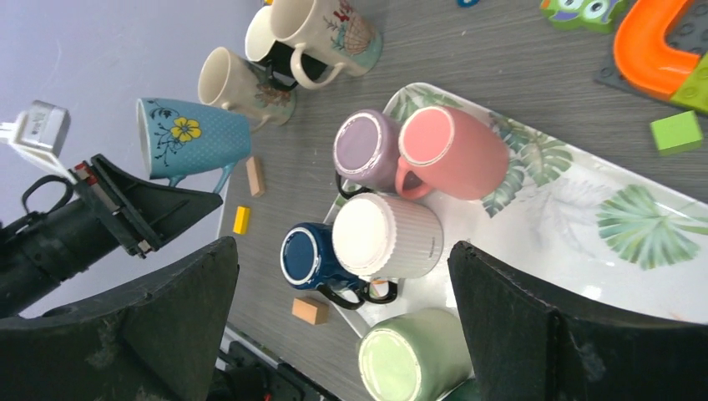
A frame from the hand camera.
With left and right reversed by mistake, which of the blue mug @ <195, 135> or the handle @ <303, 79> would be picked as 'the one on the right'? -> The blue mug
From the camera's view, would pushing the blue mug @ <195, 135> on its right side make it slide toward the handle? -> No
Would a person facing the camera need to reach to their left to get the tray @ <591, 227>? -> Yes
